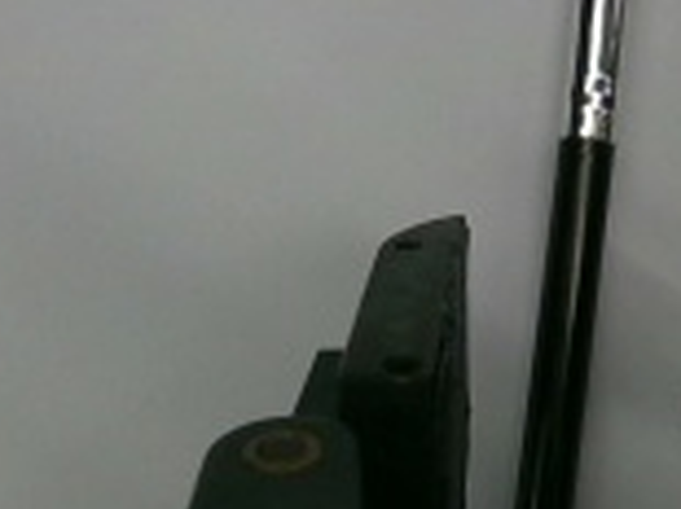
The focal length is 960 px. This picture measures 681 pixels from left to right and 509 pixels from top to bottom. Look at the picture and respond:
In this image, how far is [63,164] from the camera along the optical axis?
0.460 feet

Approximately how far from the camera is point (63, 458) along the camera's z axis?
0.444ft

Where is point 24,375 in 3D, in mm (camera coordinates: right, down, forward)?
(-41, 16, 138)

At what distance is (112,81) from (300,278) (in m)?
0.039

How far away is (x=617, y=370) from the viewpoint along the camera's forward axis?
125mm

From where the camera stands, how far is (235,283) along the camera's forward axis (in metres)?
0.135

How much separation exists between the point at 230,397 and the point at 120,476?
0.018 metres

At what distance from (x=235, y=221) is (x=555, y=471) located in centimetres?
5.5

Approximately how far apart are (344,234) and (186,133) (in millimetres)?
26

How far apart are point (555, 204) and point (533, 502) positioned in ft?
0.131

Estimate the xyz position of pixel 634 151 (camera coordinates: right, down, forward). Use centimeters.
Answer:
(4.1, -1.4, 12.8)

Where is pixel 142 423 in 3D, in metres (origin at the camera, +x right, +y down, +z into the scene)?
(-0.026, 0.023, 0.134)

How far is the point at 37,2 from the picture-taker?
5.64 inches

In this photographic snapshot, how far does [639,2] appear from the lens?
0.427ft

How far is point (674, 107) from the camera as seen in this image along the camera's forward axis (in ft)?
0.420

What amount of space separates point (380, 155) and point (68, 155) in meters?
0.043

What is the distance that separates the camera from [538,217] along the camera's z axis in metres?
0.129

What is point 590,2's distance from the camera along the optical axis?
131mm
